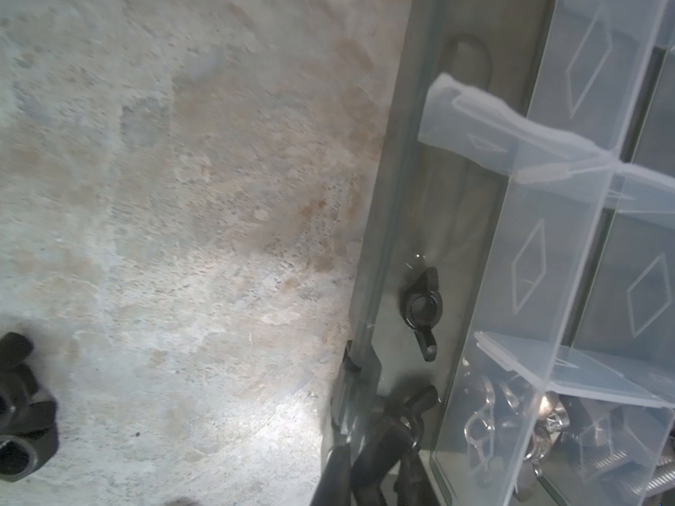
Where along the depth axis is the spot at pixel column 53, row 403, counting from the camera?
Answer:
14.7 cm
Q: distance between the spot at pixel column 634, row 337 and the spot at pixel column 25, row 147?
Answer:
26.0 cm
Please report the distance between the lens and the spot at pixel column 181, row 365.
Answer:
15.0 cm
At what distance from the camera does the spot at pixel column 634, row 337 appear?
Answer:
12.9 cm
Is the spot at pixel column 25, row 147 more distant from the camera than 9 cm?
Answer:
Yes
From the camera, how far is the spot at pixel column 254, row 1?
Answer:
13.5 cm
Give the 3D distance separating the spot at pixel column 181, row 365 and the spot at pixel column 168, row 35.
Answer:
12.5 cm
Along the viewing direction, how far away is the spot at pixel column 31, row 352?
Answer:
14.4 cm
